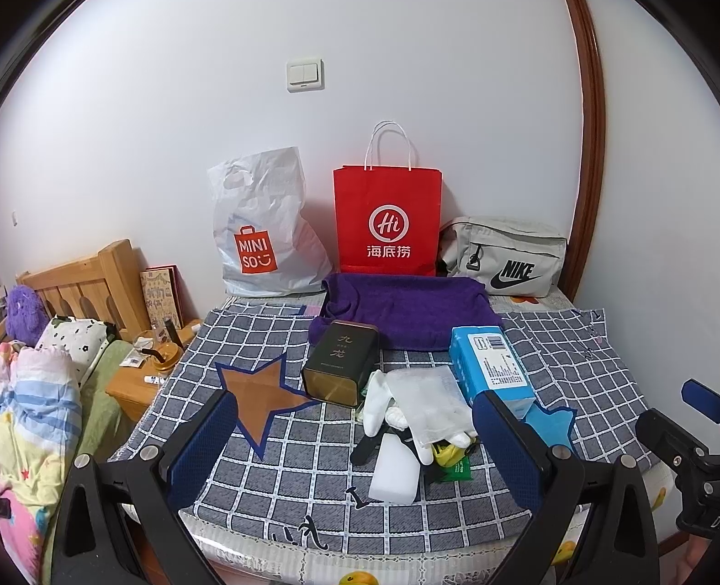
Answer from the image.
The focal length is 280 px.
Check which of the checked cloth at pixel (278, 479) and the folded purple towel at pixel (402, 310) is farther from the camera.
folded purple towel
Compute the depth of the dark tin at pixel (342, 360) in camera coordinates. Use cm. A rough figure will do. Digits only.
37
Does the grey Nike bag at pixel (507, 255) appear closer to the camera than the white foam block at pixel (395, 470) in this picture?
nope
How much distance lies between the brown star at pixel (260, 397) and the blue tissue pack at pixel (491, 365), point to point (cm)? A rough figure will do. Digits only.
34
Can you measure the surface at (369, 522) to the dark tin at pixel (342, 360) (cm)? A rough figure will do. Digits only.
21
